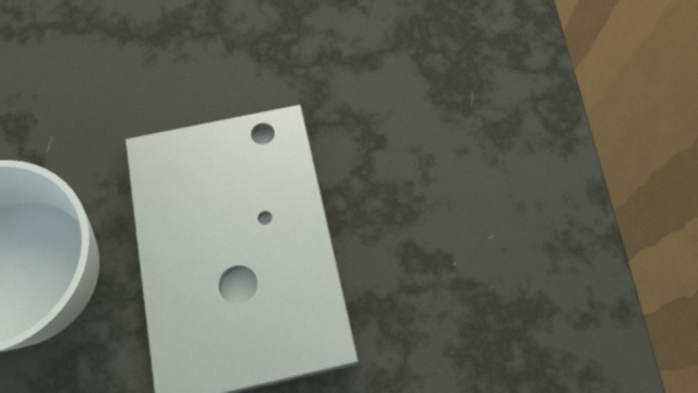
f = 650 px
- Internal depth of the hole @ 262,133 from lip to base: 8 millimeters
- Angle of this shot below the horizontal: 69°
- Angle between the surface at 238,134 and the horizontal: 0°
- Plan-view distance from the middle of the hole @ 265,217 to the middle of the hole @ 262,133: 47 millimeters
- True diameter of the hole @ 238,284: 19 millimeters
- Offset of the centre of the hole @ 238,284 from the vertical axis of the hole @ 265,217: 36 millimeters
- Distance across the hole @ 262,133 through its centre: 13 millimeters
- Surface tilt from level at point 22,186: 77°
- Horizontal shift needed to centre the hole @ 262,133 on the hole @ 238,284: 82 millimeters
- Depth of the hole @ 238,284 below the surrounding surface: 8 millimeters
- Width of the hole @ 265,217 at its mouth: 8 millimeters
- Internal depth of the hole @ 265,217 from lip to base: 6 millimeters
